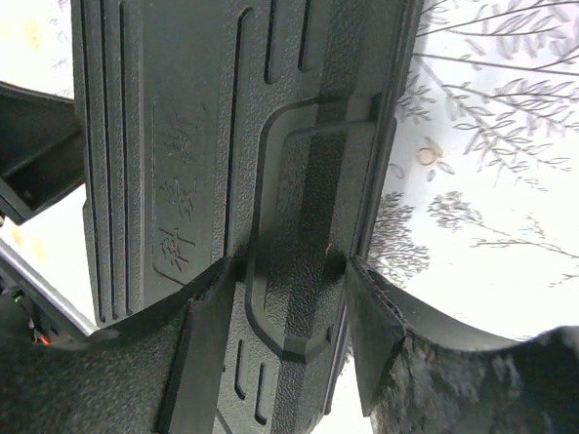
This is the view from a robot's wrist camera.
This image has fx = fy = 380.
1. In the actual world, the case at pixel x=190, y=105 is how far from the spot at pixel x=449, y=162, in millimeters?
About 107 millimeters.
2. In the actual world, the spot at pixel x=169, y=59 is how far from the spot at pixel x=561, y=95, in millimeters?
About 143 millimeters.
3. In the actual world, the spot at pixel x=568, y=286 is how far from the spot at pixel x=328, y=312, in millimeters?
About 96 millimeters.
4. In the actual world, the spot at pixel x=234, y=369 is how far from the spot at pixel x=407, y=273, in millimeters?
About 90 millimeters.
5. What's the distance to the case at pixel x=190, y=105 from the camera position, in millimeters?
About 140 millimeters.
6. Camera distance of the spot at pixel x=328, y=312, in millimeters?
About 139 millimeters.
